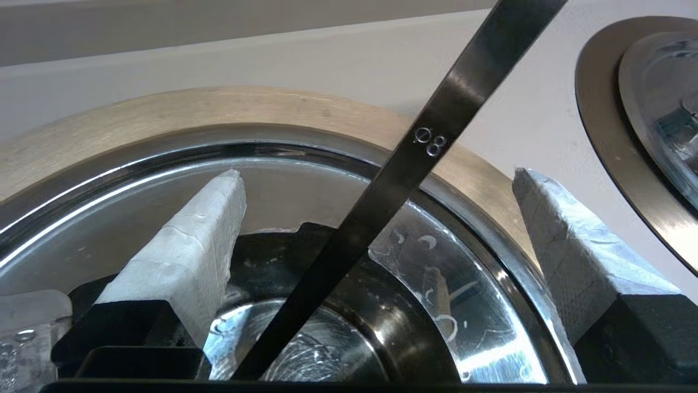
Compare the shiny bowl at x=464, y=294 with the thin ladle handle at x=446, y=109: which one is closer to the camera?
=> The thin ladle handle, it seems.
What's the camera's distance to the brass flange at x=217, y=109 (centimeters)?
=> 18.0 centimeters, roughly.
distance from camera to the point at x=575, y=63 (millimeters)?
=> I'd estimate 269 millimeters.
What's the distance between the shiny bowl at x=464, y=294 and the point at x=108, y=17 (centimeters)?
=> Looks like 22.2 centimeters.
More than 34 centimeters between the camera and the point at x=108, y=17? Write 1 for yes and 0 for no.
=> 0
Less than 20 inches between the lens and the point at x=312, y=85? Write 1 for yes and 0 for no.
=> 1
